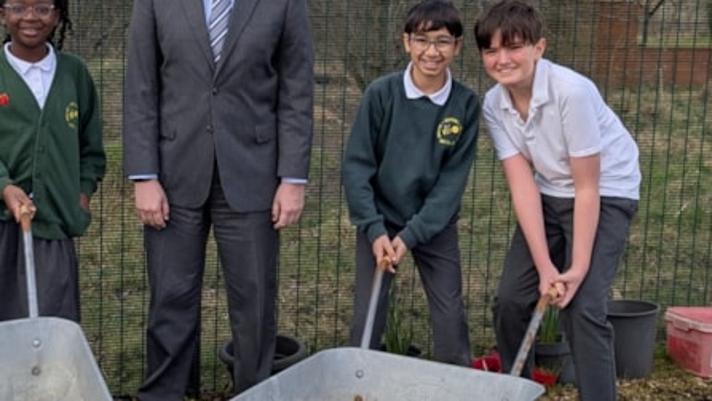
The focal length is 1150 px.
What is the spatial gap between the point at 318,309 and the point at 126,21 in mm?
1495

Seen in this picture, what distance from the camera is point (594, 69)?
17.1 feet

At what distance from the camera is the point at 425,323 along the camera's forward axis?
554cm

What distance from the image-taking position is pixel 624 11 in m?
5.17

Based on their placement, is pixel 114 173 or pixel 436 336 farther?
pixel 114 173

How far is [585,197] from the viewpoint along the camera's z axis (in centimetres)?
355

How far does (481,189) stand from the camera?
21.9 feet

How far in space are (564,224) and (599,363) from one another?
461 mm

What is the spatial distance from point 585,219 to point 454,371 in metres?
0.84

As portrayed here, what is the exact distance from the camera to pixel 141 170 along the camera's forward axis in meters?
3.66

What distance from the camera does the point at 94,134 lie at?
3.68m

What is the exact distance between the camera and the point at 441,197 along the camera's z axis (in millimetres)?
3767

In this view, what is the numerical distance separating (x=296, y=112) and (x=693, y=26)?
2.34 meters

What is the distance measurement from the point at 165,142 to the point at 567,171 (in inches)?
50.7

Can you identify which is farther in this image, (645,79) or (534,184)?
(645,79)

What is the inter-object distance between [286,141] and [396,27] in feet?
4.14

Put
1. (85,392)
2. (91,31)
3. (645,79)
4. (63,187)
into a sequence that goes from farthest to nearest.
(645,79) → (91,31) → (63,187) → (85,392)

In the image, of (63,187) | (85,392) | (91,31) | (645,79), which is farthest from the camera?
(645,79)

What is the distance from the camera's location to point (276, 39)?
3.67m

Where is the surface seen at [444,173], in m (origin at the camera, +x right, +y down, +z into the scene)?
(0.29, -0.09, 3.81)

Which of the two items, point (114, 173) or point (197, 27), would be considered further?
point (114, 173)

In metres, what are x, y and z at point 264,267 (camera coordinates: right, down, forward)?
(-0.31, 0.22, 3.83)

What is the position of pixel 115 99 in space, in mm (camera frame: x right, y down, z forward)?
(-982, -411, 4667)
